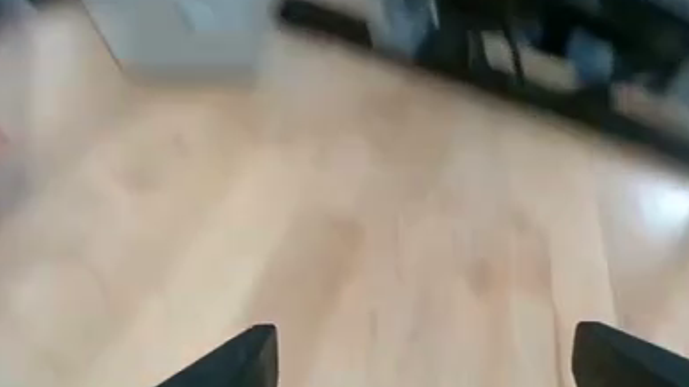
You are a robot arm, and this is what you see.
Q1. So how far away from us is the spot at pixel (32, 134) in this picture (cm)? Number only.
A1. 40.8

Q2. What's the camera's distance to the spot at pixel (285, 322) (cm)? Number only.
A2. 32.4

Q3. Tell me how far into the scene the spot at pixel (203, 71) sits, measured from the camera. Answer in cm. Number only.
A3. 50.7

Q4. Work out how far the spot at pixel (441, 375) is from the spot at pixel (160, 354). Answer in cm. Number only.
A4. 15.3

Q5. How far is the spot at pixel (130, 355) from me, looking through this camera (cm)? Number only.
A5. 28.5

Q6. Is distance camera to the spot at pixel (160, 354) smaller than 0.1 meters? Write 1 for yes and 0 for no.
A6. 0

